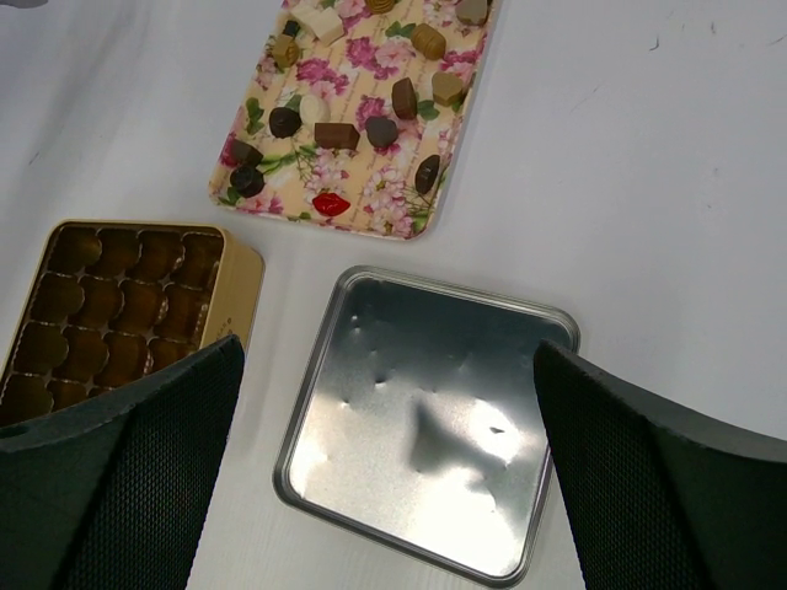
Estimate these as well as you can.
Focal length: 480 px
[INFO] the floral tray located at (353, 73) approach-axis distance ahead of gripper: 35.7 centimeters
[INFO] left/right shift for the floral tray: left by 3.7 centimeters
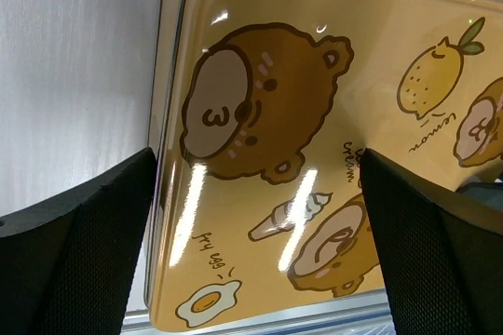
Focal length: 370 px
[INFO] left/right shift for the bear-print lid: right by 1.6 centimeters
